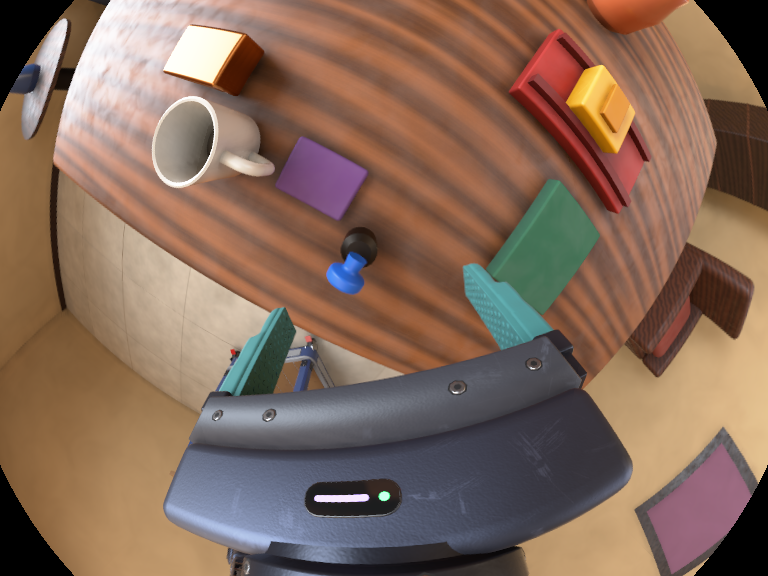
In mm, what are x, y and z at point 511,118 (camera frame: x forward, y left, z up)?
(209, -138, 184)

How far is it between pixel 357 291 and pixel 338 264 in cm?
3.1

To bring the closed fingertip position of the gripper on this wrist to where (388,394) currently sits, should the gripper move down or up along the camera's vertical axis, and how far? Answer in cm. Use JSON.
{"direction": "down", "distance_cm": 1.9}

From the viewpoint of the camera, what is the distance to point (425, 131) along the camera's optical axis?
218 mm

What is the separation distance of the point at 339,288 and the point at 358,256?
3.5 cm

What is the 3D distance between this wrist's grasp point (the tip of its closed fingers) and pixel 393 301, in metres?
0.15

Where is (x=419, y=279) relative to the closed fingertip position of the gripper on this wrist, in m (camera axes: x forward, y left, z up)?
(0.138, -0.047, 0.018)

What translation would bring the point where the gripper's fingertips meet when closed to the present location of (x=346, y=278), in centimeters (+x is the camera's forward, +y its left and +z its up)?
(6.7, 2.7, 1.6)

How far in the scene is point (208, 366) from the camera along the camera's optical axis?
1371mm

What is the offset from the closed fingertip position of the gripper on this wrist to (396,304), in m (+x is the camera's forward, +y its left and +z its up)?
(0.152, -0.021, -0.012)

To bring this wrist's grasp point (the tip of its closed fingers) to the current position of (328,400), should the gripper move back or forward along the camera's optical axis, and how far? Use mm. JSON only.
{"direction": "back", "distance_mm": 91}

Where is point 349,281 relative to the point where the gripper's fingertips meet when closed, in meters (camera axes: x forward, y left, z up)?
(0.067, 0.024, 0.013)

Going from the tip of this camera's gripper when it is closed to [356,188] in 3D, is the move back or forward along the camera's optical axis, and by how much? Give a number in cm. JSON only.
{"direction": "forward", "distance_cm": 8.3}

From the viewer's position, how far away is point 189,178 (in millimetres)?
166

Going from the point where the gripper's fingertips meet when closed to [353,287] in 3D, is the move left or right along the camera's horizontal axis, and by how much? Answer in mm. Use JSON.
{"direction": "left", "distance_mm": 21}

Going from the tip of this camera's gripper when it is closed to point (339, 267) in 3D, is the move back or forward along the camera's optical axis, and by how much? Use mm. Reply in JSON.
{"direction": "forward", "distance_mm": 73}

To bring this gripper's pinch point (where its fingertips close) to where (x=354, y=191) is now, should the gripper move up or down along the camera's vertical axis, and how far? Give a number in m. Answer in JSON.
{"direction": "up", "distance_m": 0.102}

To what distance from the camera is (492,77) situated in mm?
188

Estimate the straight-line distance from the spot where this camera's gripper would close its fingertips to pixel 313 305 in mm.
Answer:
168

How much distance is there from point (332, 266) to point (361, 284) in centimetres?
3.1
